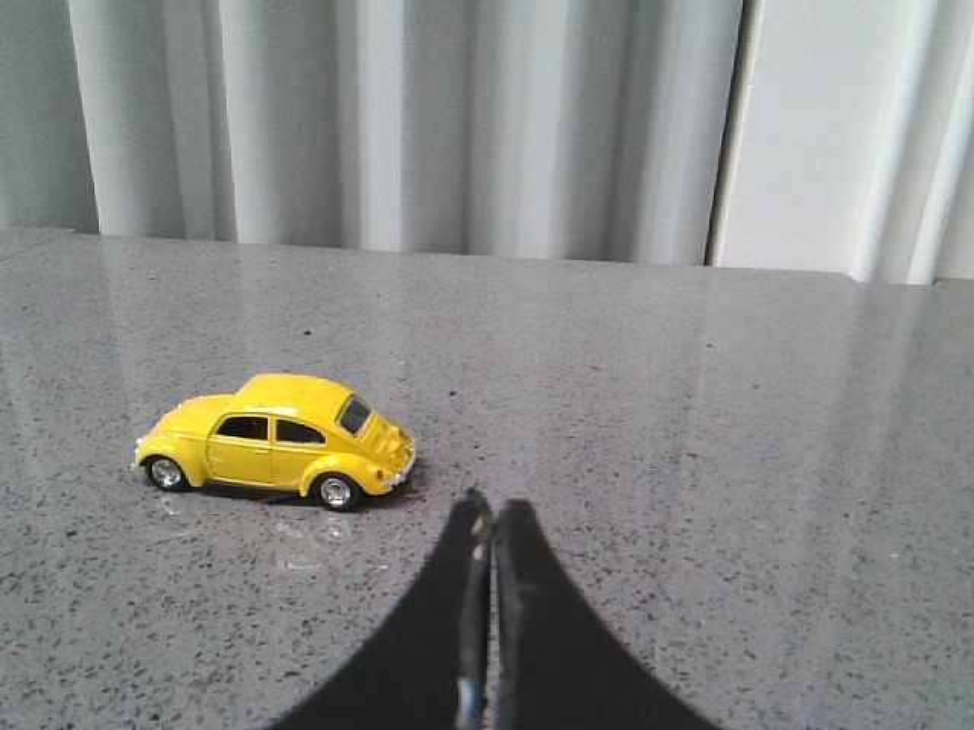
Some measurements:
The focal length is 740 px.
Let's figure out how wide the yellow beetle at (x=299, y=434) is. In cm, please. 4.5 cm
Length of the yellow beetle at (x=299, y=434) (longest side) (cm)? 10.3 cm
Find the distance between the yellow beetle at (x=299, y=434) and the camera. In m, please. 0.285 m
